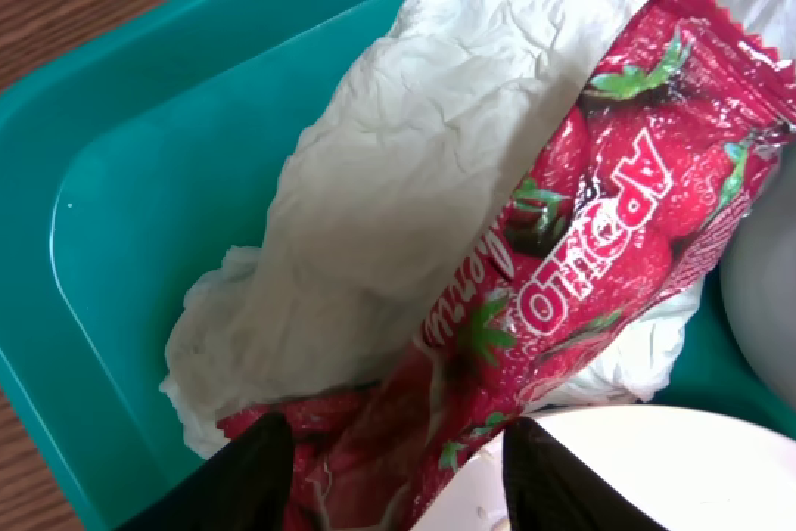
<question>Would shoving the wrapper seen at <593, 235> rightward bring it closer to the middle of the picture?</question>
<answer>No</answer>
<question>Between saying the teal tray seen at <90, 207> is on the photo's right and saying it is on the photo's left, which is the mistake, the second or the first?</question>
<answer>The first</answer>
